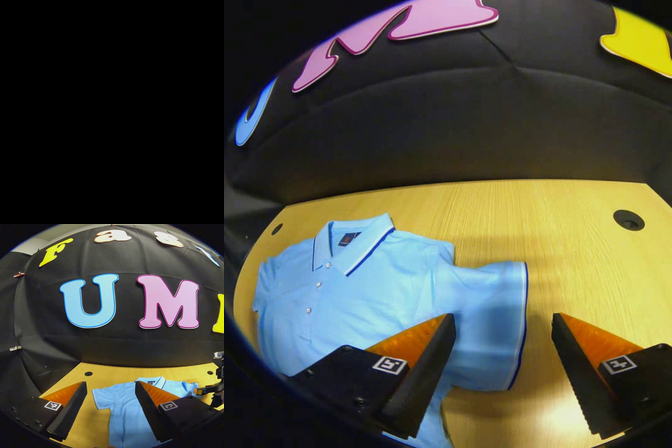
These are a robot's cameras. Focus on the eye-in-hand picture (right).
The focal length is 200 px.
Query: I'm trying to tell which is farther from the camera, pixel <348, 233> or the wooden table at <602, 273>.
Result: Pixel <348, 233>.
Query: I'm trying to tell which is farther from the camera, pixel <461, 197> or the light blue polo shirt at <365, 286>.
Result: Pixel <461, 197>.
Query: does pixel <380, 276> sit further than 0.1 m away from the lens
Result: Yes.
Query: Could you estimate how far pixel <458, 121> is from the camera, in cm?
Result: 27.6 cm.
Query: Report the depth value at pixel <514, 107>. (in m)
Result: 0.238 m.
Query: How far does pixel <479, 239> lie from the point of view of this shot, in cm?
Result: 23.5 cm.
